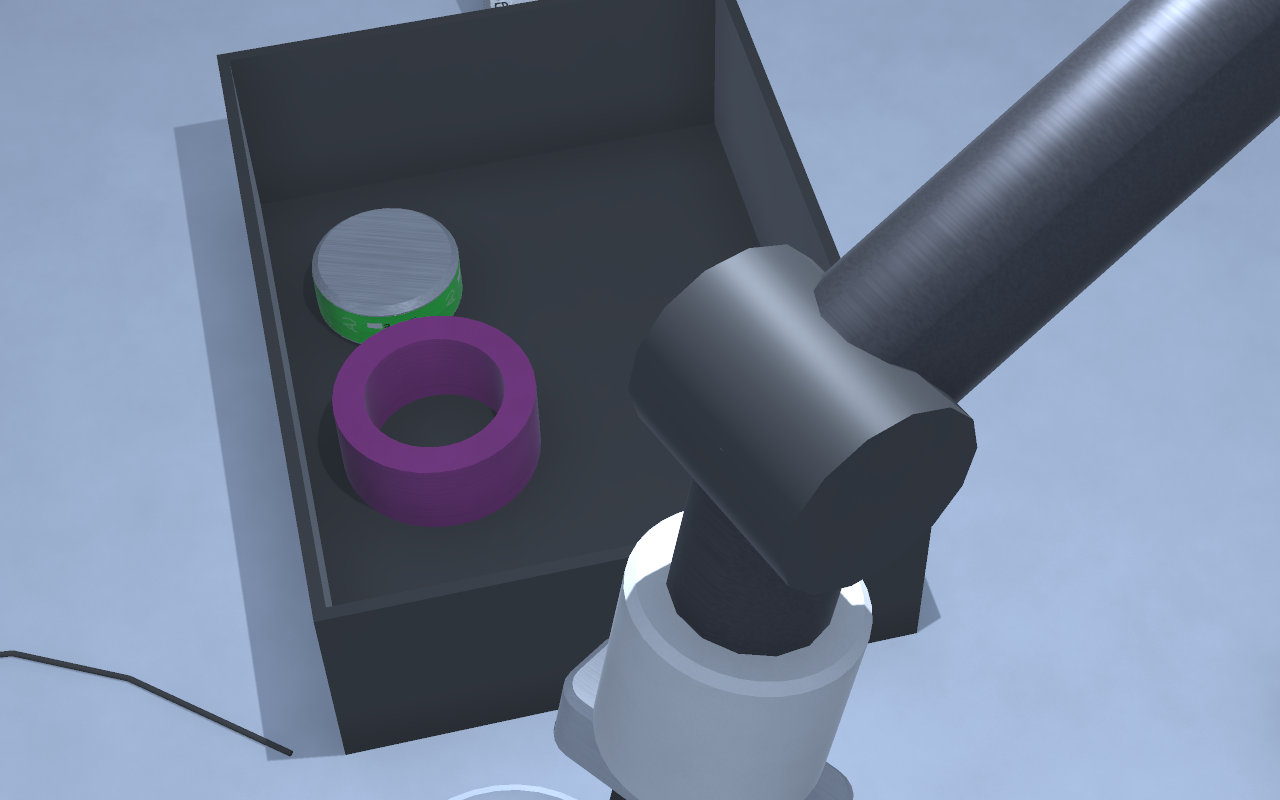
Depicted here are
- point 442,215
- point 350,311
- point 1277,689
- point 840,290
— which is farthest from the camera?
point 442,215

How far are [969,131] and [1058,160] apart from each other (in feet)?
2.730

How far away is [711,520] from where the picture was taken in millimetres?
599

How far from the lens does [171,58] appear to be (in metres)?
1.446

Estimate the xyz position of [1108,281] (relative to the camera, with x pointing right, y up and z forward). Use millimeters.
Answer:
(276, 70, 1306)

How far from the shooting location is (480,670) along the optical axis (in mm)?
1083

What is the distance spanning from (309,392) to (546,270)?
0.161m

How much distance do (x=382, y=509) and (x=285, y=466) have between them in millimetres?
68

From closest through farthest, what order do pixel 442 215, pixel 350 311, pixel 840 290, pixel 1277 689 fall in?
pixel 840 290
pixel 1277 689
pixel 350 311
pixel 442 215

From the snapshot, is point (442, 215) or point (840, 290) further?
point (442, 215)

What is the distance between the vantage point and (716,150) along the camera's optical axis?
1377 mm

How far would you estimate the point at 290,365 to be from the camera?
1273mm

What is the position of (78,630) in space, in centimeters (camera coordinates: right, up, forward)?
(-29.5, -12.1, 116.4)

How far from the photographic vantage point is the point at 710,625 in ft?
2.034

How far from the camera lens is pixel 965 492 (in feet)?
3.968

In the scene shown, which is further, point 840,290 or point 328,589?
point 328,589

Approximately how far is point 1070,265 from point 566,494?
0.659 meters

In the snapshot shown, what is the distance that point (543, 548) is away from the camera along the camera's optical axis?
1.187 meters

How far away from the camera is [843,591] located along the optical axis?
25.43 inches

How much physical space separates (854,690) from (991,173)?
0.595 m

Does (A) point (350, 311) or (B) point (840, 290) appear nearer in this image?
(B) point (840, 290)

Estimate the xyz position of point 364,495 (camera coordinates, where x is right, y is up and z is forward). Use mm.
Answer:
(-150, -52, 1204)

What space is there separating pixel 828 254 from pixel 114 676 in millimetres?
430
